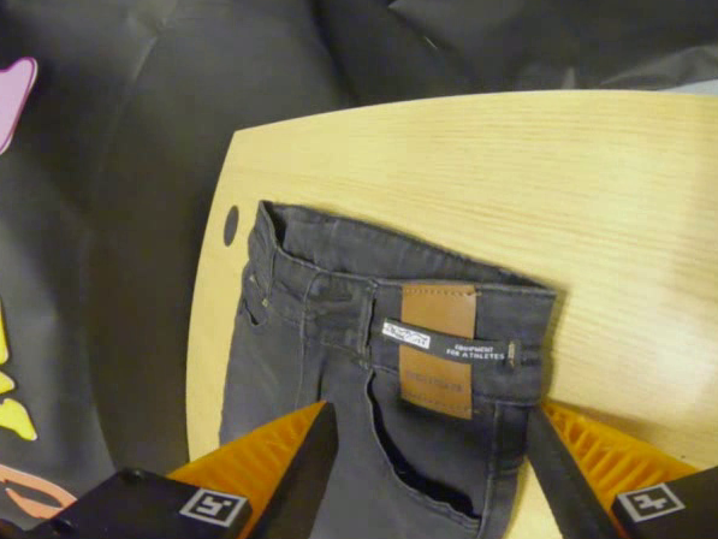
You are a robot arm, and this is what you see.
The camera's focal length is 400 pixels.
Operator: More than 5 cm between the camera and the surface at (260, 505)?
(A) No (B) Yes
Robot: B
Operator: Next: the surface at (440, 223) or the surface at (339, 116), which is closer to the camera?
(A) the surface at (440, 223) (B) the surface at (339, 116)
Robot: A
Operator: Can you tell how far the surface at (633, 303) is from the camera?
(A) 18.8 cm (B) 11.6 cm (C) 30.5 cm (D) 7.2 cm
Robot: B
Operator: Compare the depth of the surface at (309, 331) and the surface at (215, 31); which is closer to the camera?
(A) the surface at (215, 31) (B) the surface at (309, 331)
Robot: B
